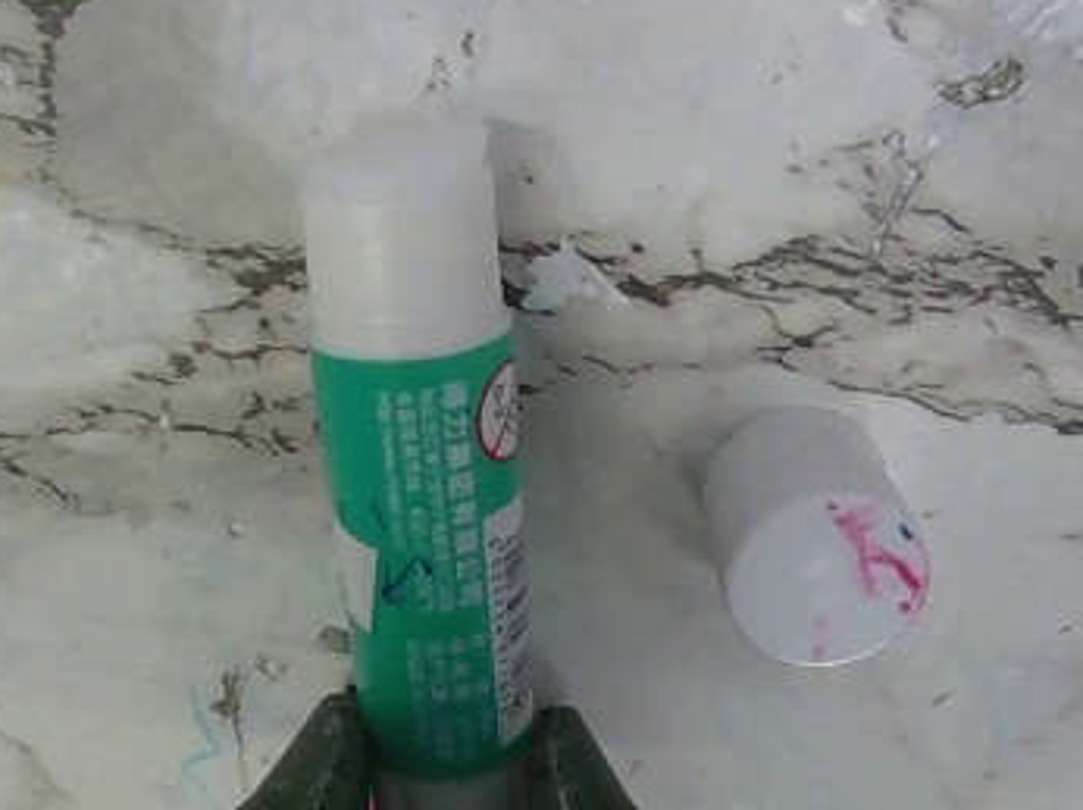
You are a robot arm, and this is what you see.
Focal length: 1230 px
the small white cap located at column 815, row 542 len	27 millimetres
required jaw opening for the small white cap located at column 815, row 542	18 millimetres
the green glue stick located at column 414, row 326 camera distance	109 millimetres
